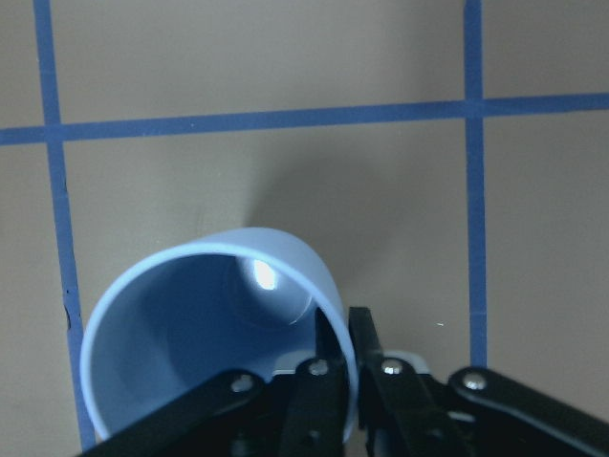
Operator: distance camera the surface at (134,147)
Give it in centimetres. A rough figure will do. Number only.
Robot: 25
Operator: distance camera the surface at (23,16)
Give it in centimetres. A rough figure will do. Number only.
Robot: 25
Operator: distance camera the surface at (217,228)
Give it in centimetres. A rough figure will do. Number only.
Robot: 26
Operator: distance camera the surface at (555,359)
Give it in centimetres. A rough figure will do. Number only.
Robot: 26
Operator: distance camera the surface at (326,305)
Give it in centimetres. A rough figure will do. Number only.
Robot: 13
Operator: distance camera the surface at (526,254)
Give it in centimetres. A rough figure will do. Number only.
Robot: 25
